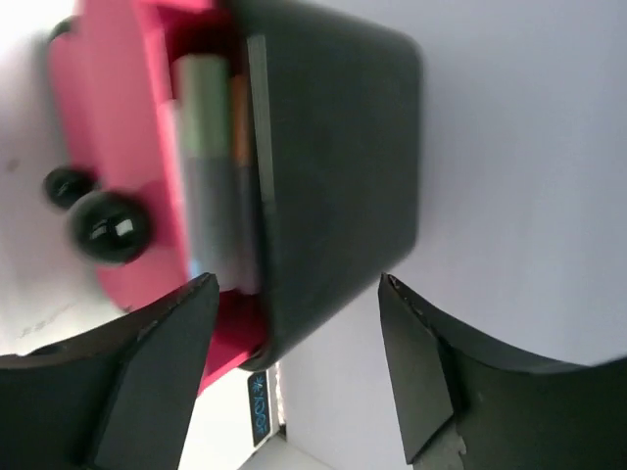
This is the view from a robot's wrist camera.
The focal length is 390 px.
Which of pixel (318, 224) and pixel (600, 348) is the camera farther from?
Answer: Pixel (600, 348) is further away.
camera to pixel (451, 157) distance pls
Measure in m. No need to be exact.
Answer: Roughly 0.31 m.
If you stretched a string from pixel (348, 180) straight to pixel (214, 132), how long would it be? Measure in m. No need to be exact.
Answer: That's roughly 0.09 m.
